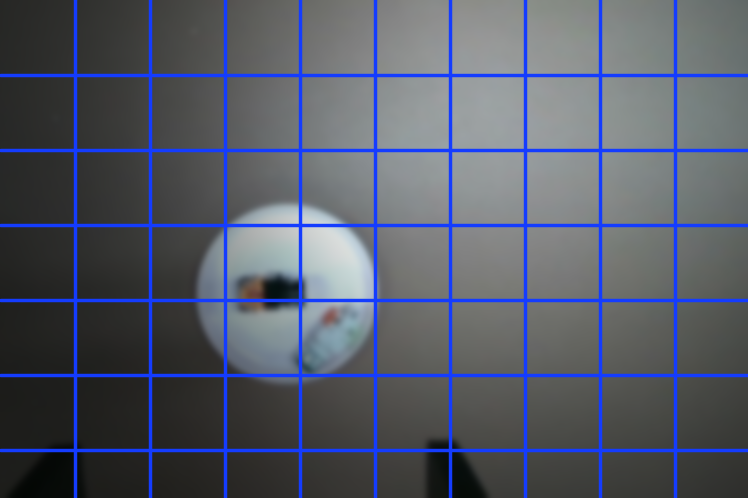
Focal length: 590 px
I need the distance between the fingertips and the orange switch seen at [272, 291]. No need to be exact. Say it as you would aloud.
forty-two centimetres
